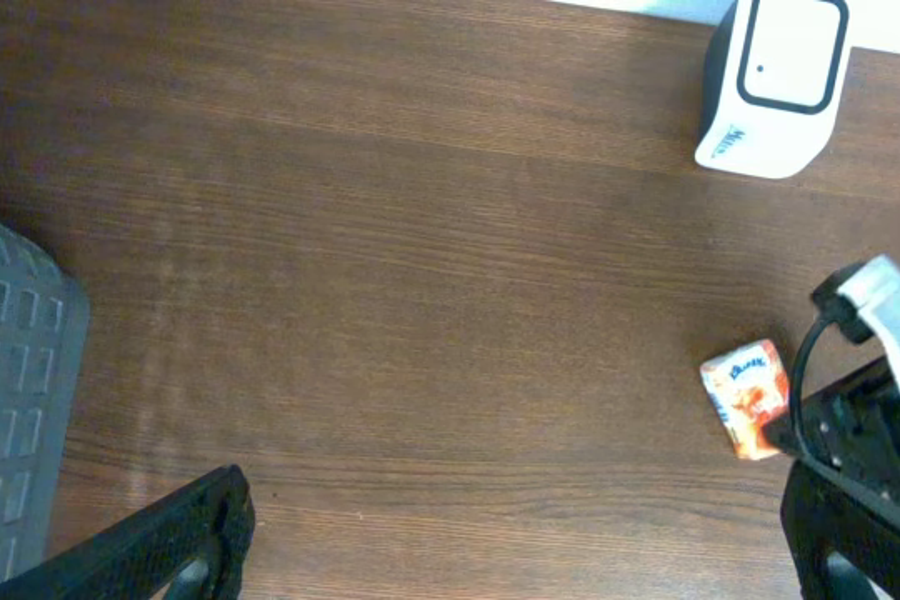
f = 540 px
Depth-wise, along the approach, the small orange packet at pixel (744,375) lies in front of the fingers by 0.259 metres.
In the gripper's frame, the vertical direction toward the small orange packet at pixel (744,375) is down.
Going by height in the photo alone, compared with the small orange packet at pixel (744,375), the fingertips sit lower.
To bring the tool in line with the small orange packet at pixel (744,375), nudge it right.
